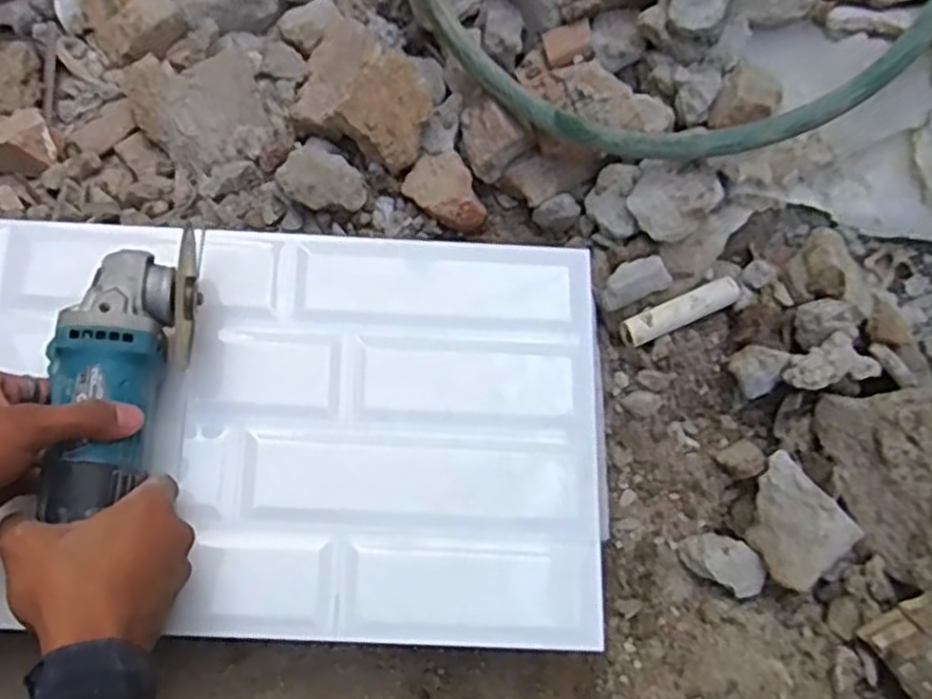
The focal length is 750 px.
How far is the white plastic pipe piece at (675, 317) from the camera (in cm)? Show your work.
Opposite edges: (622, 338), (739, 285)
Actual size ~ 10.2 cm
Size in the image = sqrt((739 - 622)**2 + (338 - 285)**2) = 128 px
Distance = focal length * actual size / size in the image = 750 * 10.2 / 128 = 59.8 cm
